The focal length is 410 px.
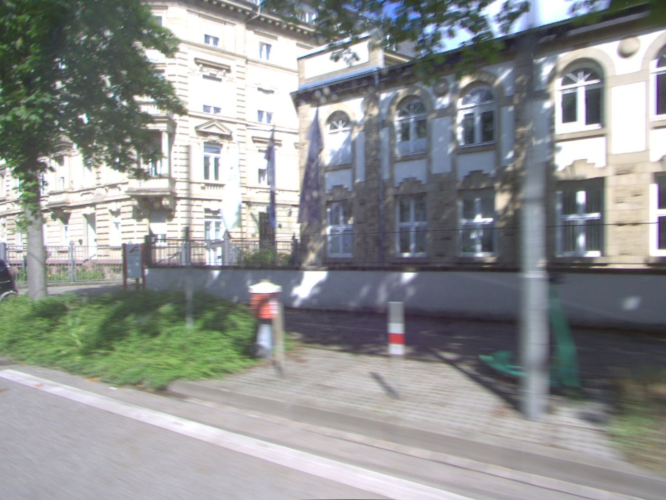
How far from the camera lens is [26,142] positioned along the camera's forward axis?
913 cm

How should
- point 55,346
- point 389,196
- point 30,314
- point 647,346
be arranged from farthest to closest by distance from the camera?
point 389,196
point 30,314
point 55,346
point 647,346

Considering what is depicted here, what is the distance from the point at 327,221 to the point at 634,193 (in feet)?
34.8

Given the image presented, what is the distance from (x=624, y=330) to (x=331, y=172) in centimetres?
1228

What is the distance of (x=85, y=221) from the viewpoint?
1075 inches

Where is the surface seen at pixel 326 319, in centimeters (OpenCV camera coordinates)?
(-12, 144, 876)

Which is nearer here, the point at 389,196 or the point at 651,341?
the point at 651,341

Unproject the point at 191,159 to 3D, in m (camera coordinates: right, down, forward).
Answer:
(-1.98, -1.21, 5.82)

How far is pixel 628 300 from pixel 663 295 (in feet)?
1.56

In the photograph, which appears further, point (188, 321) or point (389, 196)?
point (389, 196)

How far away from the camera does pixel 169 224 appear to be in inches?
938

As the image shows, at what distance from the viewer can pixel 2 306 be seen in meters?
9.10

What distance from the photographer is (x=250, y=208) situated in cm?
2612

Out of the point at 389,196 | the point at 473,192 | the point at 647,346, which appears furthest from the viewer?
the point at 389,196

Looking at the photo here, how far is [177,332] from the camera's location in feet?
19.0

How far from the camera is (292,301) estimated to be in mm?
10350

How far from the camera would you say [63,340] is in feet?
22.6

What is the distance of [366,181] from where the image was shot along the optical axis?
16.0m

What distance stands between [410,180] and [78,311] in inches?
438

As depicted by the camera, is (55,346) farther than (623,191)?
No

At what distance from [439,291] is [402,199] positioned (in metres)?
8.10

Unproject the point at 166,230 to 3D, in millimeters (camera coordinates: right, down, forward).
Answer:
(-9605, -1091, 24080)

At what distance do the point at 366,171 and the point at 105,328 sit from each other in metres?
11.4
